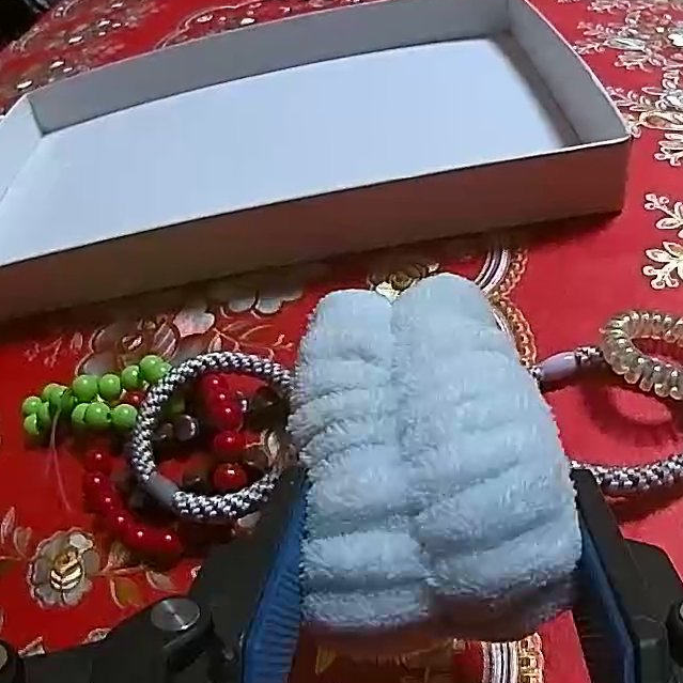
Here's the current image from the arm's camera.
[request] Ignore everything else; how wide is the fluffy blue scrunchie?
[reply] approx. 4.6 cm
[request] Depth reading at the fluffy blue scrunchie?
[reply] approx. 10.3 cm
